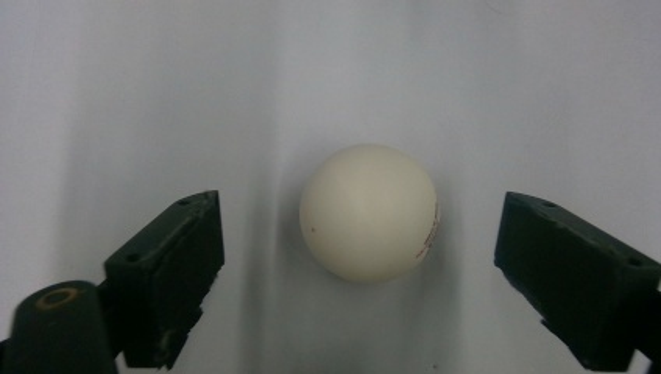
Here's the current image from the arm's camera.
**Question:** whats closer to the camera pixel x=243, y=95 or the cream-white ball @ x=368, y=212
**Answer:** That would be the cream-white ball @ x=368, y=212.

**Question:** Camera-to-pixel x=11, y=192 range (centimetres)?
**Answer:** 12.5 centimeters, roughly.

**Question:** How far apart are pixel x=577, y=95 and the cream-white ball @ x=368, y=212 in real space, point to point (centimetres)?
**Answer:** It's about 10.6 centimeters.

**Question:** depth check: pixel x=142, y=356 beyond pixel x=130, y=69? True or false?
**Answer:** False

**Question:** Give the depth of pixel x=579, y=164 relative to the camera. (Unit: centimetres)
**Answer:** 12.8 centimeters from the camera.

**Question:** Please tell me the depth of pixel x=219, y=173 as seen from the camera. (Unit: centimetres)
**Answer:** It's 12.7 centimeters away.

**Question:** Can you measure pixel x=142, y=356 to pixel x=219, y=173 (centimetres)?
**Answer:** Straight line: 7.3 centimeters.

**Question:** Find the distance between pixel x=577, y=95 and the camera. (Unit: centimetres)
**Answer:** Looks like 13.1 centimeters.

